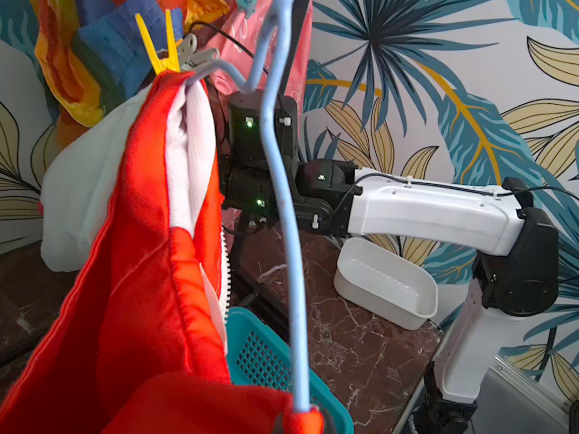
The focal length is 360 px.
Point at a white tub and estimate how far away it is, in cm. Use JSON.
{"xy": [395, 280], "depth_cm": 93.7}
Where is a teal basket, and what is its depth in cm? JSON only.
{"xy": [258, 352], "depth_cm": 61.1}
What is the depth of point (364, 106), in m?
0.876
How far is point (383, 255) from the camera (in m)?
0.933
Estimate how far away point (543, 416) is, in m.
0.770
